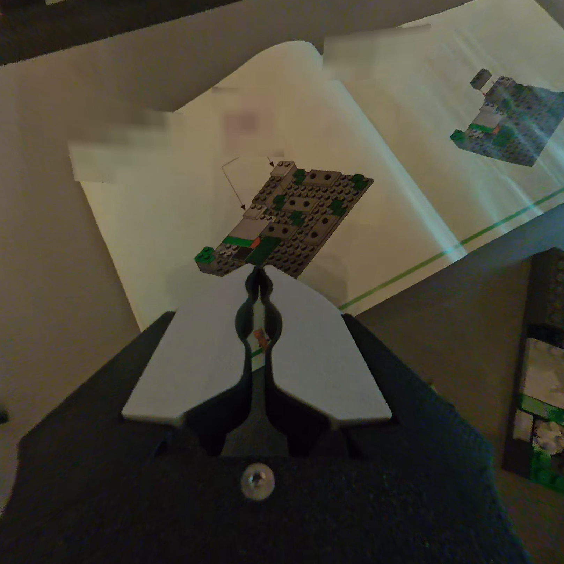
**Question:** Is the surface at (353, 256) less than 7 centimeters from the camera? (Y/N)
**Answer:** N

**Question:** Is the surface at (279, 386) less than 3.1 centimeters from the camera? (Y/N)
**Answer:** N

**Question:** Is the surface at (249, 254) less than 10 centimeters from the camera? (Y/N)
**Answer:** N

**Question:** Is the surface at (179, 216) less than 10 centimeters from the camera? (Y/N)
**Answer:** N

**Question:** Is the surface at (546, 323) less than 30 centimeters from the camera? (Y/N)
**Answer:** Y

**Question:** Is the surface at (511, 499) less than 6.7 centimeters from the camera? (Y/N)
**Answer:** N

